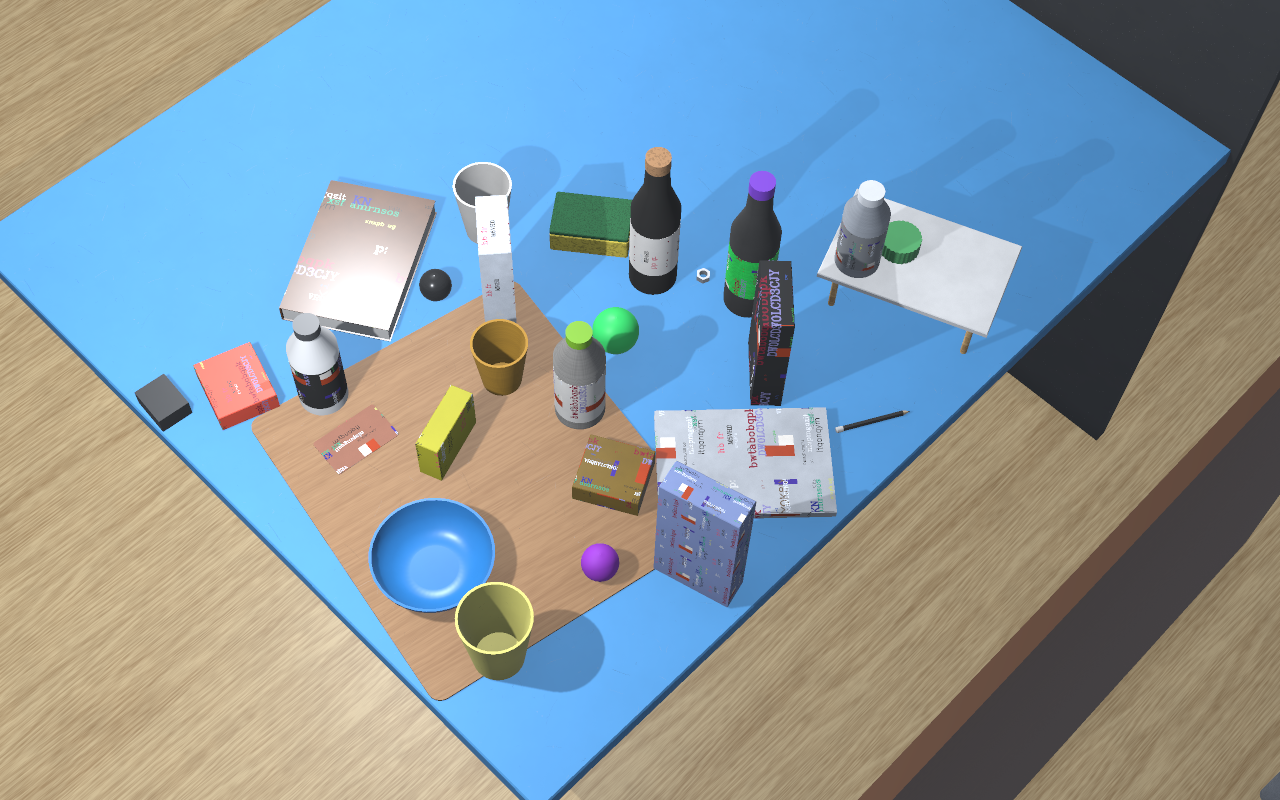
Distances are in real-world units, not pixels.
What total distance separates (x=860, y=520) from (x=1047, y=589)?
317 millimetres

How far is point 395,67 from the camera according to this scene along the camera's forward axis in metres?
2.341

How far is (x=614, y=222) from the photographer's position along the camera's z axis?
2167 millimetres

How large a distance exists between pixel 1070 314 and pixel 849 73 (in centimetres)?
65.9

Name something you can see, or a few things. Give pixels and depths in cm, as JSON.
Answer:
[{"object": "block", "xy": [163, 402], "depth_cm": 203.7}, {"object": "bowl", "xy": [431, 554], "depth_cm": 196.2}]

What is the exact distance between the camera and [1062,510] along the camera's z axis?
9.426 feet

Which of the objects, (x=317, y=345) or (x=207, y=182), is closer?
(x=317, y=345)

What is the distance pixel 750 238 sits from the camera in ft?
6.617

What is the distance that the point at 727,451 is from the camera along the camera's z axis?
79.94 inches

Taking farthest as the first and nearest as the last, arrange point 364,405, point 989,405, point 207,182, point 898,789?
1. point 989,405
2. point 207,182
3. point 364,405
4. point 898,789

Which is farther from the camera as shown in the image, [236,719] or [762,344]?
[236,719]

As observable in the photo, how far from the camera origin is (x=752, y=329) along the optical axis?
2.063 meters

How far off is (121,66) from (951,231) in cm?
186.3

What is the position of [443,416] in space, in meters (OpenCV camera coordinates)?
(-0.223, 0.019, 1.982)

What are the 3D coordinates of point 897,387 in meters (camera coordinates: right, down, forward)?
(0.310, -0.015, 2.097)

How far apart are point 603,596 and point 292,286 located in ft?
1.813

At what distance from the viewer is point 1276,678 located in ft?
8.950

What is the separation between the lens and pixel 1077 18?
2.354 meters
